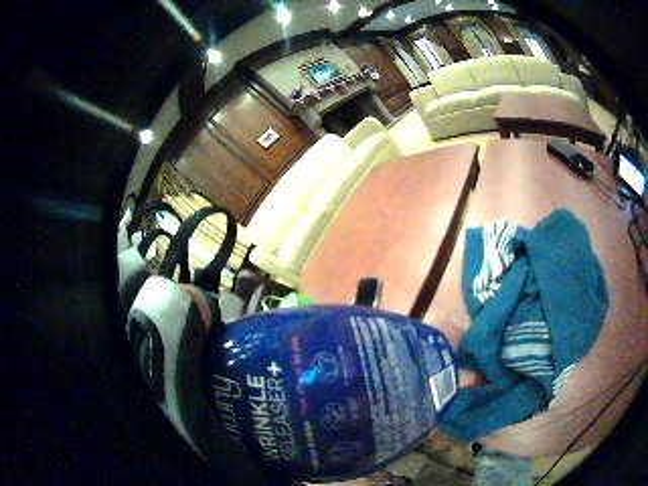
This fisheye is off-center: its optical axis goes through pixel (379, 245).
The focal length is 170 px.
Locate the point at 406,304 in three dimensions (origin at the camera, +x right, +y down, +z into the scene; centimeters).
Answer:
(4.9, 11.4, 30.4)

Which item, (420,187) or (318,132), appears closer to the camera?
(420,187)

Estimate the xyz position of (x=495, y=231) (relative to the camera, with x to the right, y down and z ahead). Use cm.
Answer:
(20.5, -2.4, 25.0)

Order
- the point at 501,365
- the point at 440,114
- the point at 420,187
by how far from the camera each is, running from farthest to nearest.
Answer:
the point at 440,114 → the point at 420,187 → the point at 501,365

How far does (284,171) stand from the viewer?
2275 mm

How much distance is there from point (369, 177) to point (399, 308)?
0.648m

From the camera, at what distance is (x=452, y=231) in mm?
358

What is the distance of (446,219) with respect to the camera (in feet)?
1.193

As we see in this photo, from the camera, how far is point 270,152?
6.718 feet

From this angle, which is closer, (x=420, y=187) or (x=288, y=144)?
(x=420, y=187)

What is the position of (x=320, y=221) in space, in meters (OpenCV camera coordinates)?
(-0.409, -0.162, 1.096)

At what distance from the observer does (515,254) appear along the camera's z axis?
202 millimetres

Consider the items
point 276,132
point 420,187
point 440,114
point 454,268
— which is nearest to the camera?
point 454,268

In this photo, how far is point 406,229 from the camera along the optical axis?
16.63 inches

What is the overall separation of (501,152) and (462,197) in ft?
0.712

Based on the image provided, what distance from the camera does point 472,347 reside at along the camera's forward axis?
0.169m

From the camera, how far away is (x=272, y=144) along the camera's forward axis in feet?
6.647

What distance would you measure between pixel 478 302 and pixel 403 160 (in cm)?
63.9

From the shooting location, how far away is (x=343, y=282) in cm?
44.4

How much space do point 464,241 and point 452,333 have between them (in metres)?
0.163

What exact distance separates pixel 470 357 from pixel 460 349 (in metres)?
0.021

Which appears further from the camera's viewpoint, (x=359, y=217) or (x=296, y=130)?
(x=296, y=130)

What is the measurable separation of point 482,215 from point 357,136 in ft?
5.110
